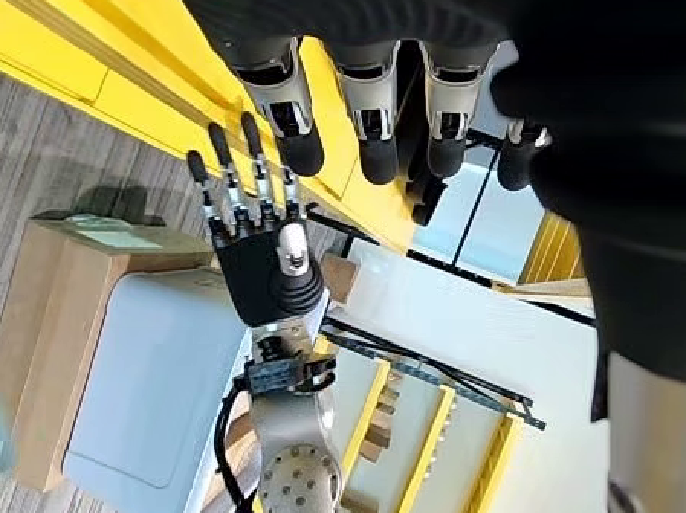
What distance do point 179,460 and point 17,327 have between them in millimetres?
339

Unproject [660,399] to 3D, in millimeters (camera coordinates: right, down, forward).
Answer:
(45, 20, 62)

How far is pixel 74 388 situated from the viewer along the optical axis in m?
0.80

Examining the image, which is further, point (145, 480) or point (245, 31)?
point (145, 480)

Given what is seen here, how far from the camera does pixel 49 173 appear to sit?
0.84 m

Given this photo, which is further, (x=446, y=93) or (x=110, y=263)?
(x=110, y=263)

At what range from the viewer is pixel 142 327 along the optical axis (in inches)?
31.37

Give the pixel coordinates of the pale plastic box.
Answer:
(129, 391)

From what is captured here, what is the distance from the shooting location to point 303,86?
14.7 cm

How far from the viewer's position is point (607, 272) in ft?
0.20

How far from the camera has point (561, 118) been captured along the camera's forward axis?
0.06 meters

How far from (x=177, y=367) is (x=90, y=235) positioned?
0.27 m

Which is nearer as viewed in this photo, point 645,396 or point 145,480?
point 645,396

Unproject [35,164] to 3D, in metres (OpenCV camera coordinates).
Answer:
(-0.466, -0.138, 0.812)

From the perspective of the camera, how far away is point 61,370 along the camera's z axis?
809 millimetres

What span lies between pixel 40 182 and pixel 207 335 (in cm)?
35.7

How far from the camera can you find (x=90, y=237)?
0.84 m

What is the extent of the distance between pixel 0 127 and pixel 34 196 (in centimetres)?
11.6
